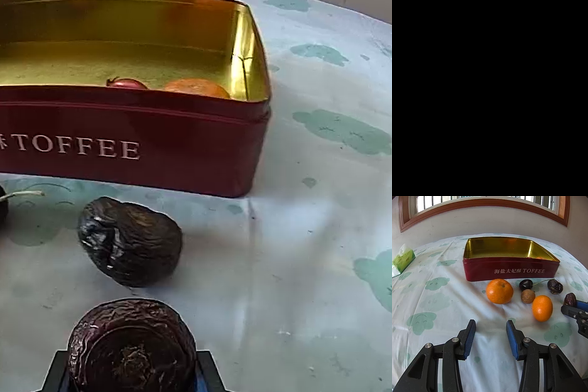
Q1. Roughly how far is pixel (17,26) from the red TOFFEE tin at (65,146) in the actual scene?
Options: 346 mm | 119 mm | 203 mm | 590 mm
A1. 203 mm

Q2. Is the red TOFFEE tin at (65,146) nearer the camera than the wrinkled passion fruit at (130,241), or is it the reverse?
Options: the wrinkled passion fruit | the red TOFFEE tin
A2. the wrinkled passion fruit

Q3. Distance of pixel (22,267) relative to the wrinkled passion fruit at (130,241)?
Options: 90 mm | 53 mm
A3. 53 mm

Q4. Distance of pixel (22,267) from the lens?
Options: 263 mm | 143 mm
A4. 143 mm

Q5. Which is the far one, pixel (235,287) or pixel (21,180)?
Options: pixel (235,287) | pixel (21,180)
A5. pixel (21,180)

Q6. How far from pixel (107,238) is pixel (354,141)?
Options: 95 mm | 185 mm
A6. 185 mm

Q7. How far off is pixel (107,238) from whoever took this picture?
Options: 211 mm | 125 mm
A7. 125 mm

